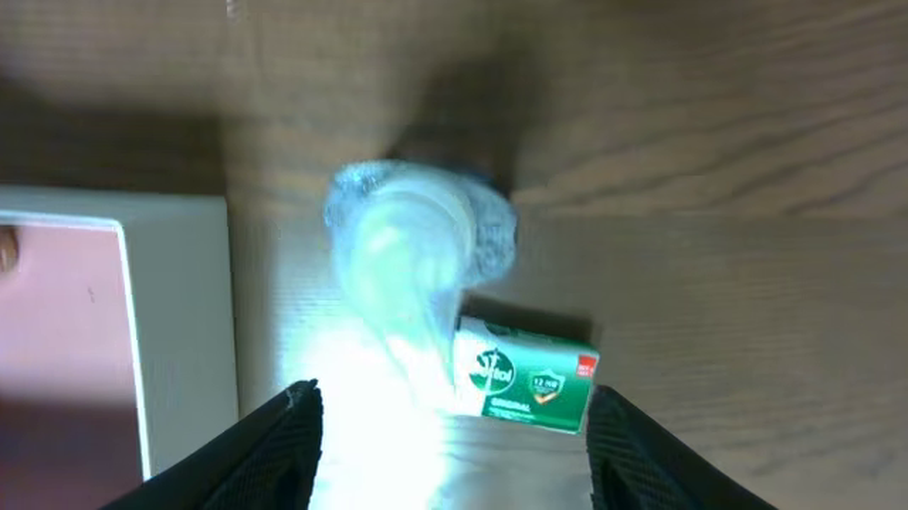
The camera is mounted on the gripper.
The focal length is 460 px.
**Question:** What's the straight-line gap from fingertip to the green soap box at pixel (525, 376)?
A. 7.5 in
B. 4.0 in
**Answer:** A. 7.5 in

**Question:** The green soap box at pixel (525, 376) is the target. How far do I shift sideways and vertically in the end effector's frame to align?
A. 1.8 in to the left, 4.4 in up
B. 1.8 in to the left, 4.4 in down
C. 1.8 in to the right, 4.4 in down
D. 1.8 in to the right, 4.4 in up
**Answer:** C. 1.8 in to the right, 4.4 in down

